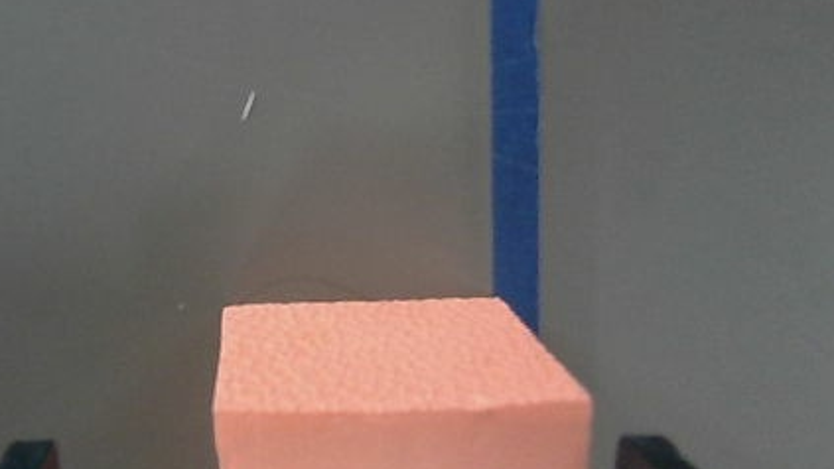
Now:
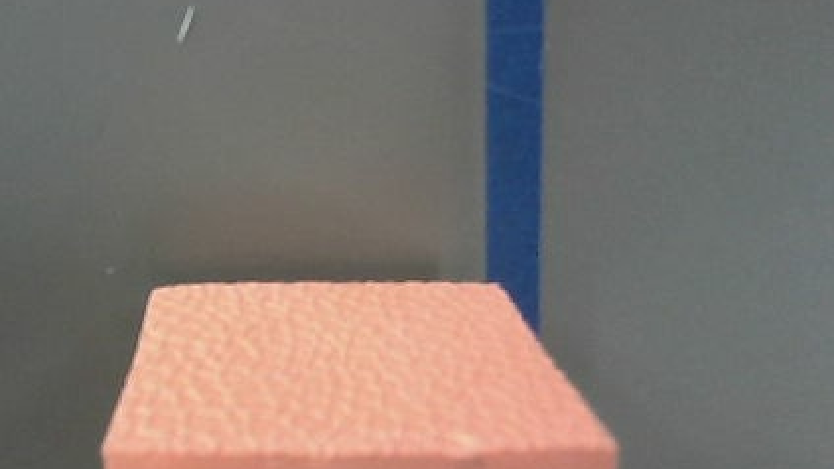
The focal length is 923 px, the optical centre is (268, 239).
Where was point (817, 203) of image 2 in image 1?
[771, 254]
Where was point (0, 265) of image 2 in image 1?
[92, 300]
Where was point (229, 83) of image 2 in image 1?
[283, 153]
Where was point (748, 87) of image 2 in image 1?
[709, 158]
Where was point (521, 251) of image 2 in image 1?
[523, 292]
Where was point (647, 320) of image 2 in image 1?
[631, 351]
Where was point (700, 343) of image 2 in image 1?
[677, 372]
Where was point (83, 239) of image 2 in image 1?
[161, 279]
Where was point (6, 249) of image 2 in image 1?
[98, 287]
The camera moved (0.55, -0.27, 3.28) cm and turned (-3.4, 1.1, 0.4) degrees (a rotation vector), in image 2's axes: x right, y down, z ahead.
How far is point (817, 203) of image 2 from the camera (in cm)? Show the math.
Same point in image 1: (771, 254)
Lens distortion: small
Without the rotation = (771, 254) rotated by (3.4, -1.1, -0.4) degrees = (749, 196)
Shift in x = 749 - 817 = -68 px
Pixels from centre = 749 - 268 = 481 px
Depth = (focal length * move right - pixels from centre * move ahead) / shift = (923 * 0.55 - 481 * 3.28) / (-68) = (507.65 - 1577.68) / (-68) = -1070.03 / (-68) = 15.7 cm
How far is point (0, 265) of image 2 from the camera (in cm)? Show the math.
Same point in image 1: (92, 300)
Lens distortion: small
Without the rotation = (92, 300) rotated by (3.4, -1.1, -0.4) degrees = (74, 247)
Shift in x = 74 - 0 = 74 px
Pixels from centre = 74 - 268 = -194 px
Depth = (focal length * move right - pixels from centre * move ahead) / shift = (923 * 0.55 - (-194) * 3.28) / 74 = (507.65 - (-636.32)) / 74 = 1143.97 / 74 = 15.5 cm
